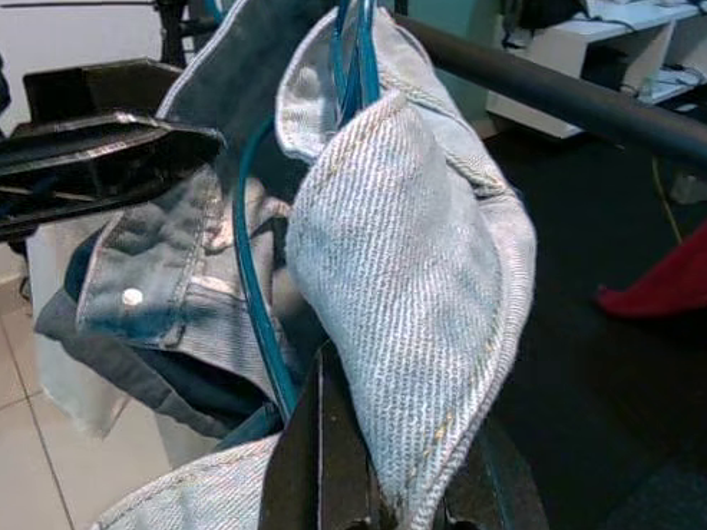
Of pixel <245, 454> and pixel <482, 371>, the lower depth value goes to pixel <482, 371>.
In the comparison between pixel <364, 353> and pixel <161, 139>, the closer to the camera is pixel <364, 353>.
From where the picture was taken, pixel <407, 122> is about 8.2 centimetres away.
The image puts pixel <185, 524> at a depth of 10.5 centimetres.
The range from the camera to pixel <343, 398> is 7.8 centimetres.
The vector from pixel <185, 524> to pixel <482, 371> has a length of 6.6 centimetres.
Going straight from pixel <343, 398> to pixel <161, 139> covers 12.7 centimetres.
